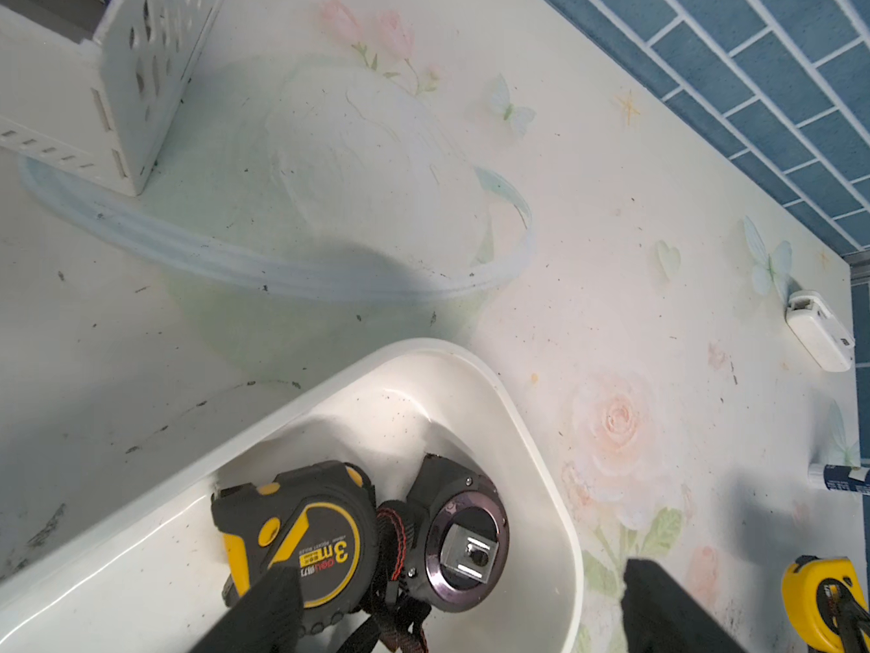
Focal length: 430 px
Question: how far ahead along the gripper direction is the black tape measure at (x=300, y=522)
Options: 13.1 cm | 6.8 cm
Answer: 6.8 cm

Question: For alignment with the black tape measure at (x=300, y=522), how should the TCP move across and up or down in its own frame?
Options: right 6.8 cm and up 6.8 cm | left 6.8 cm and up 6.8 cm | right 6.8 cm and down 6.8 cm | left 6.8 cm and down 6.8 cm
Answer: left 6.8 cm and down 6.8 cm

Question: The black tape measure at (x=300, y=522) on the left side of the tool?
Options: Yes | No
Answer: Yes

